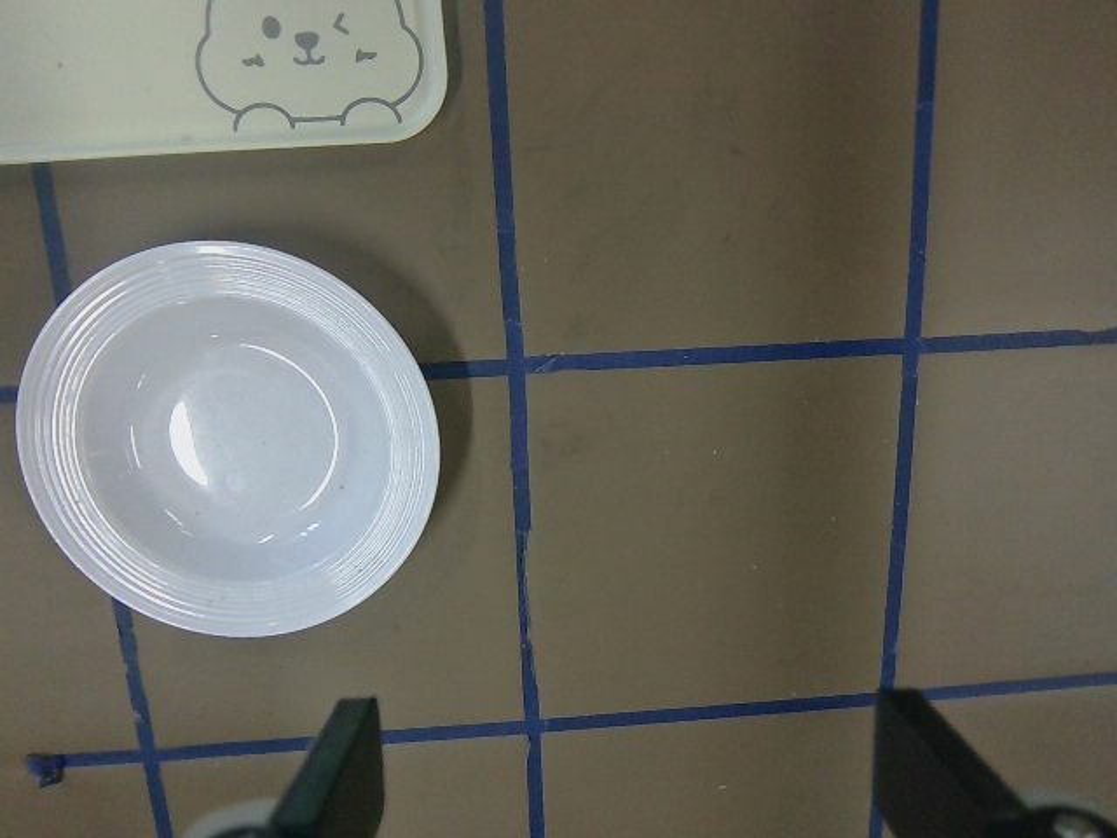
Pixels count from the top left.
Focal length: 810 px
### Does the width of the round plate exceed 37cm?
No.

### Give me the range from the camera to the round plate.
44.5cm.

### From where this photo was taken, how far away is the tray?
41.8cm.

